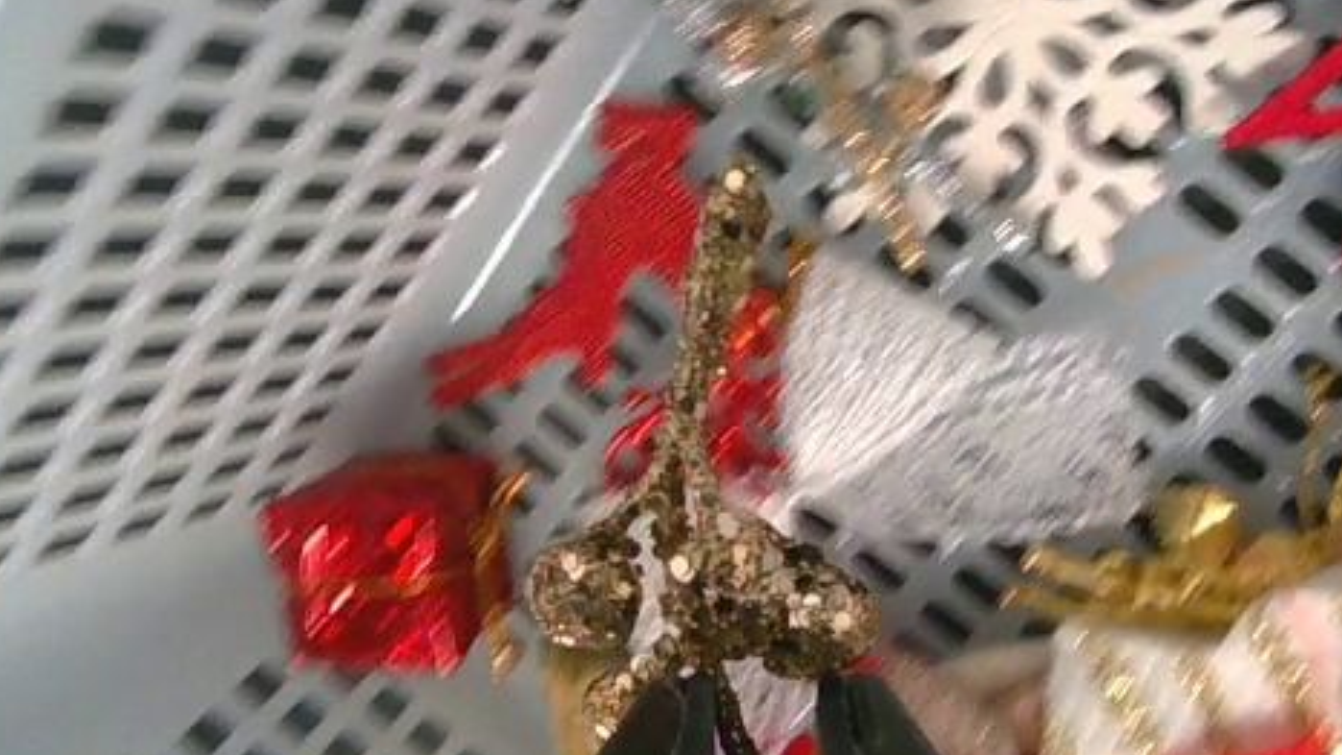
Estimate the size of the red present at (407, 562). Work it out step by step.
Actual size ~ 4.2 cm
Opposite edges: (273, 558), (506, 566)
Size in pixels = sqrt((506 - 273)**2 + (566 - 558)**2) = 233 px
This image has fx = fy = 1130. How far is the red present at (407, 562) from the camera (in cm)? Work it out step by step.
Depth = focal length * actual size / size in pixels = 1130 * 4.2 / 233 = 20.4 cm
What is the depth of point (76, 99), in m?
0.13
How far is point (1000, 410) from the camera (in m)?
0.19
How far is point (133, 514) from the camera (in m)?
0.19
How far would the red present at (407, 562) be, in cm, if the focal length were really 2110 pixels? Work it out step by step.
Depth = focal length * actual size / size in pixels = 2110 * 4.2 / 233 = 38.0 cm
